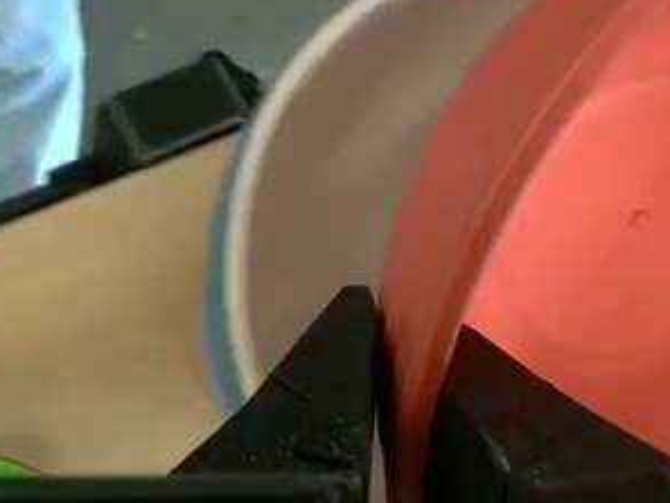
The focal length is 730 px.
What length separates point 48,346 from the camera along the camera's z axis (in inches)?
8.17

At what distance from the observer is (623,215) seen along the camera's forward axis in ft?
0.435

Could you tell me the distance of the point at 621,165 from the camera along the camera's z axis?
129 mm

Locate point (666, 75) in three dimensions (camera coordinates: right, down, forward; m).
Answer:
(0.057, -0.030, 0.124)

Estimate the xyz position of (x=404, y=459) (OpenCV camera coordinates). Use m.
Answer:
(0.008, 0.023, 0.083)

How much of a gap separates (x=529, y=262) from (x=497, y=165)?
0.180 ft

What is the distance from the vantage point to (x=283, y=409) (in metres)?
0.070

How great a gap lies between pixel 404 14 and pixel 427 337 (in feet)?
0.378

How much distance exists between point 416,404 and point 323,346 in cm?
1.2

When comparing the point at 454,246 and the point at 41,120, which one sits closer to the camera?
the point at 454,246

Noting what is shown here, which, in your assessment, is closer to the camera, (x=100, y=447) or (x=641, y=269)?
(x=641, y=269)

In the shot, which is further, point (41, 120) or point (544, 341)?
point (41, 120)

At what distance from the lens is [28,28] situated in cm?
64.2

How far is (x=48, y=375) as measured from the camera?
0.675ft

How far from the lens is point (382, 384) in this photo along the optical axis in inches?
3.59

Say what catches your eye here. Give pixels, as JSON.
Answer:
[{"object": "white bowl", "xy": [310, 138]}]

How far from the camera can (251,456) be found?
0.061 meters

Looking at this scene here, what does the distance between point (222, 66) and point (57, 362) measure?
114mm
